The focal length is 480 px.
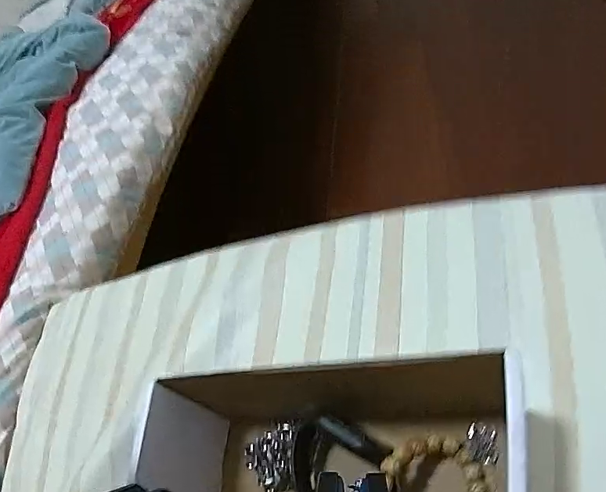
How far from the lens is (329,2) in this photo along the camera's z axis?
1771 millimetres

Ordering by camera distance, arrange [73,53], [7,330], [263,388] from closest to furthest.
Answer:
[263,388] → [7,330] → [73,53]

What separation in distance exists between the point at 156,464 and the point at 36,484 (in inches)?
8.79

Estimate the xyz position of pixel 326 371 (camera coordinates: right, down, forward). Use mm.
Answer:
(10, 53, 199)

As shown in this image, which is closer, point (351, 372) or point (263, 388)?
point (351, 372)

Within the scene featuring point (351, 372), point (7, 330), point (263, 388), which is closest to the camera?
point (351, 372)

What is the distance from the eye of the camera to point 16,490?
352 mm

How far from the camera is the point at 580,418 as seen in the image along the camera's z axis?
19.3cm

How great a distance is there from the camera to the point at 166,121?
0.67 m

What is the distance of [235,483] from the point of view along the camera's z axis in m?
0.26

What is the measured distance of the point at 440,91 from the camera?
1.12 m

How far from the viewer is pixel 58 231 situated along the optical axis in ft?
1.77

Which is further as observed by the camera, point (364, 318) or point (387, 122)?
point (387, 122)

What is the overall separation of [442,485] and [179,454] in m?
0.14

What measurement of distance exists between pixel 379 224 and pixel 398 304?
0.07 metres

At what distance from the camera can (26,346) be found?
0.45 metres

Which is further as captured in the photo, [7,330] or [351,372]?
[7,330]

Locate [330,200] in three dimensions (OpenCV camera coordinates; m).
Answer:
(0.059, -0.099, 1.047)

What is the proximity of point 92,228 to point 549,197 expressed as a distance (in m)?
0.48

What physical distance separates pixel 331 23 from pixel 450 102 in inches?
30.00

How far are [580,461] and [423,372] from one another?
0.09 meters

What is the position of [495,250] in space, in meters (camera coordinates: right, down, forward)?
(0.113, -0.001, 0.271)

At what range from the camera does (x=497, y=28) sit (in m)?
1.20
